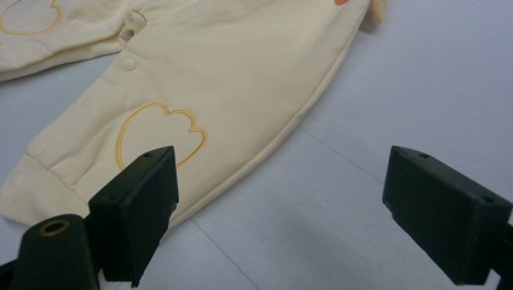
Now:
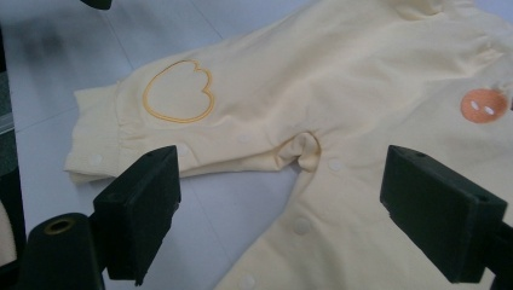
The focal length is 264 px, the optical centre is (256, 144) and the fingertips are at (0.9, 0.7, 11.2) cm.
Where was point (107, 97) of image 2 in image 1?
out of view
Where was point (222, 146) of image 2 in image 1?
[70, 38]
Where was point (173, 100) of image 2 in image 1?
[26, 19]
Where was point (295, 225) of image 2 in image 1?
[124, 64]
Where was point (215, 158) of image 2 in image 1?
[64, 45]
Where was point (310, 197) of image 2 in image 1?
[134, 44]
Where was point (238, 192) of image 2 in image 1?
[94, 71]
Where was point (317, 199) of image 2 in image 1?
[139, 45]
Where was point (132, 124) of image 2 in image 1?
out of view
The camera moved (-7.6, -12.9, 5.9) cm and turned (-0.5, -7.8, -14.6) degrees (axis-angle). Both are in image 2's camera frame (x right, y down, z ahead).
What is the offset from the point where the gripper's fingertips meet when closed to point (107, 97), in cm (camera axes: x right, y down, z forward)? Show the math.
Same point in image 1: out of view, so can't triangulate
Depth by eye ≈ 20.5 cm
Right of the camera = (x - centre x) * depth / focal length = (107 - 256) * 20.5 / 264 = -11.6 cm
Down from the camera = (y - centre y) * depth / focal length = (97 - 144) * 20.5 / 264 = -3.6 cm
From the fingertips = (right, down, depth) - fingertips = (-11.6, -3.6, 20.5) - (0.9, 0.7, 11.2) = (-12.5, -4.3, 9.3) cm
Between the fingers? no
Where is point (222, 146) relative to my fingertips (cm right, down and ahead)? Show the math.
Same point in image 1: (70, 38)
Lens distortion: small
With the camera's turn undone = (70, 38) rotated by (0.5, 7.8, 14.6) degrees = (148, 7)
Shift in y = 7 - 146 = -139 px
Pixels from centre = 7 - 144 = -137 px
Depth = (focal length * move down - pixels from centre * move ahead) / shift = (264 * (-12.9) - (-137) * 5.9) / (-139) = (-3405.6 - (-808.3)) / (-139) = -2597.3 / (-139) = 18.7 cm
Right of the camera = (x - centre x) * depth / focal length = (222 - 256) * 18.7 / 264 = -2.4 cm
Down from the camera = (y - centre y) * depth / focal length = (146 - 144) * 18.7 / 264 = 0.1 cm
From the fingertips = (right, down, depth) - fingertips = (-2.4, 0.1, 18.7) - (0.9, 0.7, 11.2) = (-3.3, -0.6, 7.5) cm
Between the fingers? no
